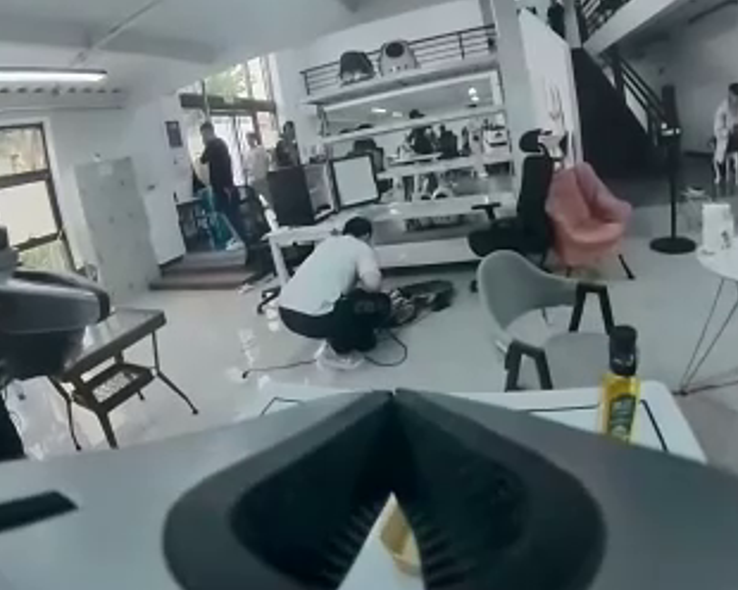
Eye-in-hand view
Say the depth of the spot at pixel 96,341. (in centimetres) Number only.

154

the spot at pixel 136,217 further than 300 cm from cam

Yes

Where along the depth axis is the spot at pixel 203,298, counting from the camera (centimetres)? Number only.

393

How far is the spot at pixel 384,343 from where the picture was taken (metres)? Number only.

2.44

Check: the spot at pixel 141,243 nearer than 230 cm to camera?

No

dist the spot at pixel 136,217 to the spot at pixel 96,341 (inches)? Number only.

145

